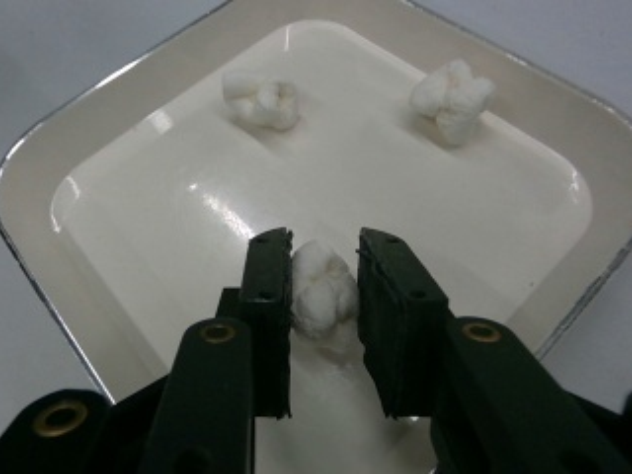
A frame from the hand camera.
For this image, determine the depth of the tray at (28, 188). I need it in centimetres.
13.2cm.
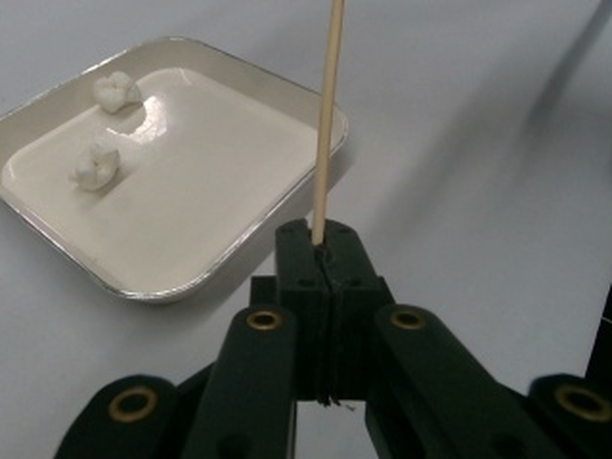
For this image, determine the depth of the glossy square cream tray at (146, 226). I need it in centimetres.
18.8cm.
